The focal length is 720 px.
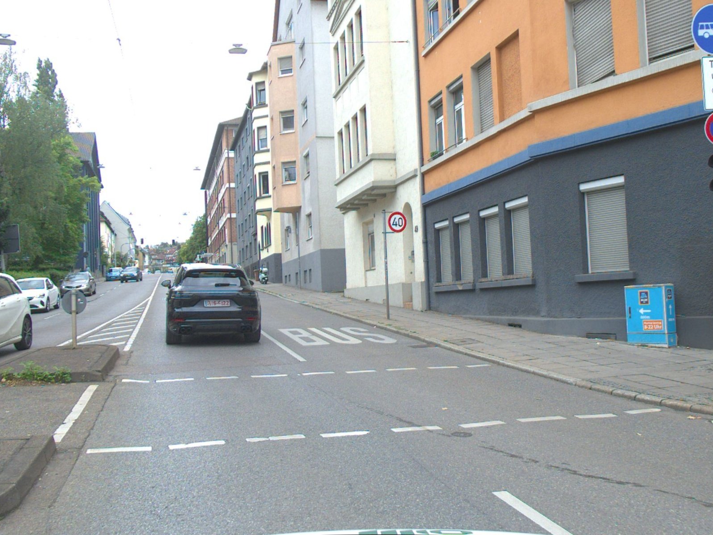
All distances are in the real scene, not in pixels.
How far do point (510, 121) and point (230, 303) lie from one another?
24.6 ft

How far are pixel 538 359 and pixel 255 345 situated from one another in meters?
6.20

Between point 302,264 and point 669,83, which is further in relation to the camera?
point 302,264

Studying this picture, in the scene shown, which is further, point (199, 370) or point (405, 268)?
point (405, 268)

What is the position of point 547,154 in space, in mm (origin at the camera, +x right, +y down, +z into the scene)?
(4013, -2265, 14951)

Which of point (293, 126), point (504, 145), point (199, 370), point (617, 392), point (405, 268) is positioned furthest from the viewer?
point (293, 126)

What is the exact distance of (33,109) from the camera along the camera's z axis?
5276 centimetres

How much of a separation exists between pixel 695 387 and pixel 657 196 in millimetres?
4973

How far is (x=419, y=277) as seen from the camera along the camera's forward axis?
22.9m

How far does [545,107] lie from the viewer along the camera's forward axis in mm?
14923

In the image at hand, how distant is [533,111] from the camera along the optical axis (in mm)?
15178

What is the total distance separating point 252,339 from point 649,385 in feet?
27.5

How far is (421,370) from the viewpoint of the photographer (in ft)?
37.5

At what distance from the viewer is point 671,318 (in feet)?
40.8

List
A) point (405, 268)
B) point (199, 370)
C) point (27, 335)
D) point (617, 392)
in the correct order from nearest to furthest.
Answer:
point (617, 392)
point (199, 370)
point (27, 335)
point (405, 268)

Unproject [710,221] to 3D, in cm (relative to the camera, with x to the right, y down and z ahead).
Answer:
(610, -75, 1223)

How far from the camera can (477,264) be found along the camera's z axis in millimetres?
18883

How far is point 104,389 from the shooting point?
378 inches

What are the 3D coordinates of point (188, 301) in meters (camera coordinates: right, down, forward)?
(-3.29, 0.64, 14.24)

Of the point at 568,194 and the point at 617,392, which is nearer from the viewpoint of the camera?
the point at 617,392

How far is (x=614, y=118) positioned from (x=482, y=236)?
5493 millimetres

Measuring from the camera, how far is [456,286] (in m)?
20.1

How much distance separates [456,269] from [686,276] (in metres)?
8.20
